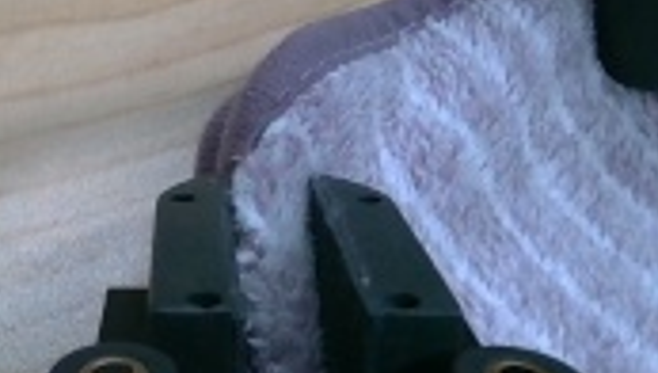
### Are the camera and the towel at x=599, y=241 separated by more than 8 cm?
yes

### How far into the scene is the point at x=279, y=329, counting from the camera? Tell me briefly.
Somewhere near 9 cm.

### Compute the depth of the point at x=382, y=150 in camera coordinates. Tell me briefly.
12 cm or so.

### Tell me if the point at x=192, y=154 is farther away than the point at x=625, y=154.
no

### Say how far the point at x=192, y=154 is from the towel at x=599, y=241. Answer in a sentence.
That's roughly 7 cm.

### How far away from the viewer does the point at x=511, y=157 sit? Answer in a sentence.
Its depth is about 14 cm.

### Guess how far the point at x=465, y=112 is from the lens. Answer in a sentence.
It's roughly 14 cm from the lens.

